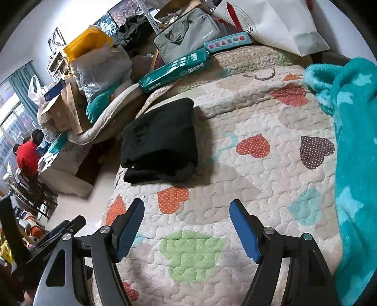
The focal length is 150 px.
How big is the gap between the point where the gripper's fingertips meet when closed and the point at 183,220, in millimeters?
101

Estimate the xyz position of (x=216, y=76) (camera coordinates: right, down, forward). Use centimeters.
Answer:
(11.6, -33.2, 48.4)

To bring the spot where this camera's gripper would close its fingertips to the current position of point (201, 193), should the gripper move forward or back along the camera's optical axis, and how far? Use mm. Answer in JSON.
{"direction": "forward", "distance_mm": 104}

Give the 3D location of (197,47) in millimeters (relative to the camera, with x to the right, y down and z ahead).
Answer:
(55, -559, 542)

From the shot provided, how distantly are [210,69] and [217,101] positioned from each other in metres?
0.264

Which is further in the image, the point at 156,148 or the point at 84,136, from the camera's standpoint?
the point at 84,136

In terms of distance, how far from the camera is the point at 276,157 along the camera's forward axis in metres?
0.211

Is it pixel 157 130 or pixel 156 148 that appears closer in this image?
pixel 156 148

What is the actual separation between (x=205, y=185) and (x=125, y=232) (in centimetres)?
17.6

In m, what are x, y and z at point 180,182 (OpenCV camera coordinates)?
(-0.011, 0.038, 0.264)

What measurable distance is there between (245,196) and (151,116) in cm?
25.9

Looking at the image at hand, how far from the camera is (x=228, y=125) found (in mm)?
304

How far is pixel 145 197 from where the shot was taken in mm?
272

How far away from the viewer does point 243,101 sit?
305mm

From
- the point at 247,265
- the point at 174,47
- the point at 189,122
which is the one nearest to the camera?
the point at 247,265

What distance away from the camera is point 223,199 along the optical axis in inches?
8.33

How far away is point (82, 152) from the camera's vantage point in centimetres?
103.7

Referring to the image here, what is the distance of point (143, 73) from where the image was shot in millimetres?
748

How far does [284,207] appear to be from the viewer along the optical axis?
159mm

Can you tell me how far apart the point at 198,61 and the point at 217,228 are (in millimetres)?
541

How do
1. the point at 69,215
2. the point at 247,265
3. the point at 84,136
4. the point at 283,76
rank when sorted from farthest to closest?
1. the point at 69,215
2. the point at 84,136
3. the point at 283,76
4. the point at 247,265

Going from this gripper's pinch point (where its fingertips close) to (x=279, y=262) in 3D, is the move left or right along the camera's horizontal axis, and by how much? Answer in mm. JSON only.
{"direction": "right", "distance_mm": 44}

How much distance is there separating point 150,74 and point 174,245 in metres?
0.695

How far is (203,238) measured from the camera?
0.182 m

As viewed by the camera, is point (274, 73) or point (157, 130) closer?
point (157, 130)

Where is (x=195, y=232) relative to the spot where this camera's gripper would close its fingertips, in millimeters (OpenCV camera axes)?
(11, 67, 63)

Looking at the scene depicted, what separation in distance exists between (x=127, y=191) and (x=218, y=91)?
382 mm
